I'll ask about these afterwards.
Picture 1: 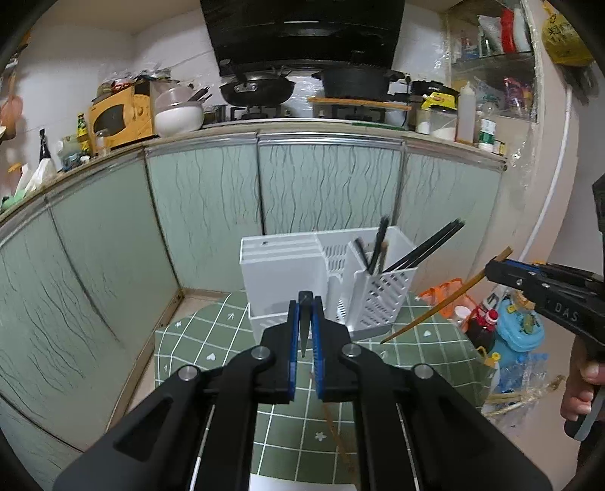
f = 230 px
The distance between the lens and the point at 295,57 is 34.1 in.
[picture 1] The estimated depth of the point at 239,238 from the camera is 32.9 in.
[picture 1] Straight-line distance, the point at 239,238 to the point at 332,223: 13.5 in.
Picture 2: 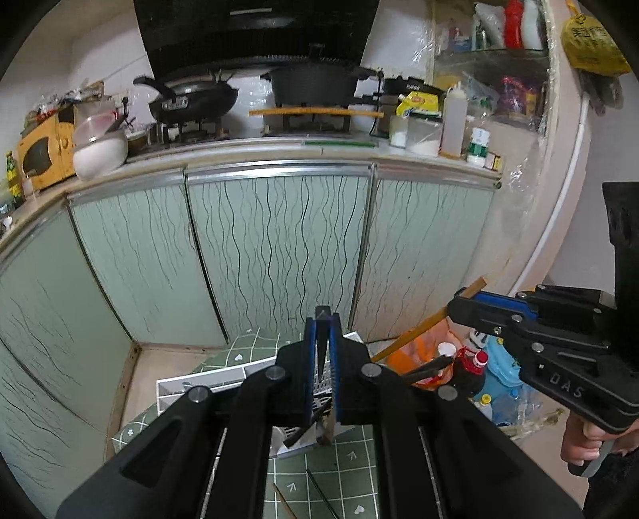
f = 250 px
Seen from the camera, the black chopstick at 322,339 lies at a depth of 4.5 in.
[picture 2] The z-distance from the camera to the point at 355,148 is 21.5 in.
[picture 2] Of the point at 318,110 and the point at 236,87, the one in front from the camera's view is the point at 318,110.
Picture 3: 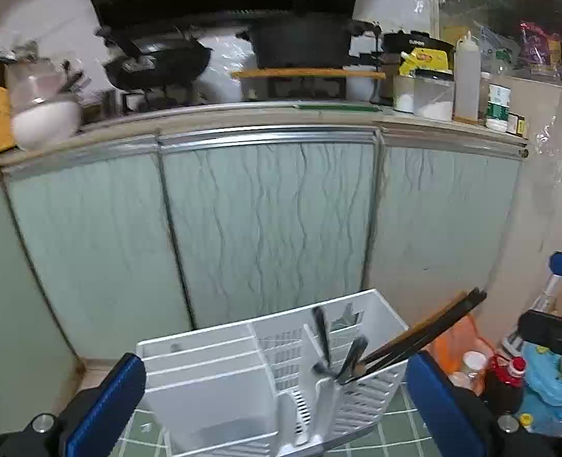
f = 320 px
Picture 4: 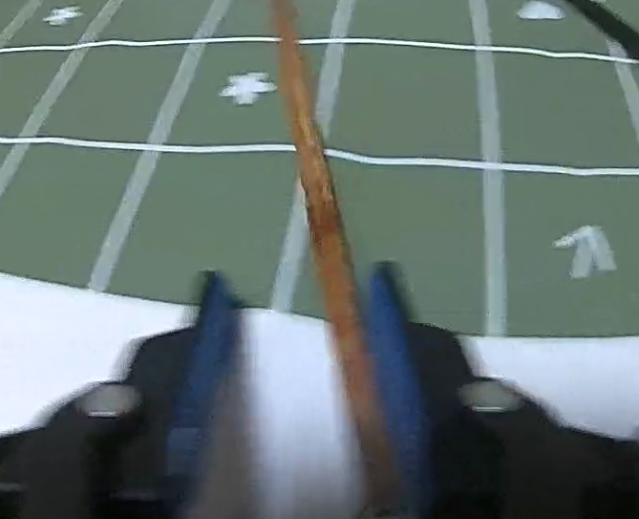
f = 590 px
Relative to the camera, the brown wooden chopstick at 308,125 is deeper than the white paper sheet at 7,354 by 1.4 in.
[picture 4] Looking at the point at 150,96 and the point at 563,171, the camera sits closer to the point at 563,171.
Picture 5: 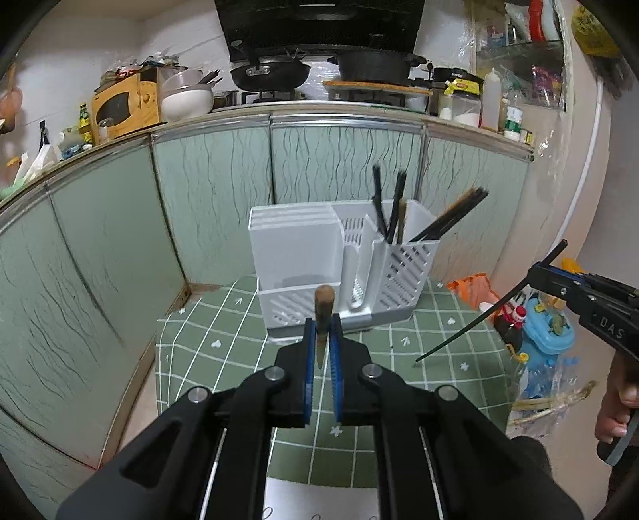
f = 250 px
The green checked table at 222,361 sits 12.8 in from the camera.
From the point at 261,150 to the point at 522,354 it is 40.2 in.
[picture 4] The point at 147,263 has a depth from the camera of 5.6 in.
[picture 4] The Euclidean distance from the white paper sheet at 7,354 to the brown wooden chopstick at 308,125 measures 4.1 in.
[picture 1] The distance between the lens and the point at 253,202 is 29.7 in.
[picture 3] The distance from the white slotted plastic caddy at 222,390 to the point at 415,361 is 7.1 in.
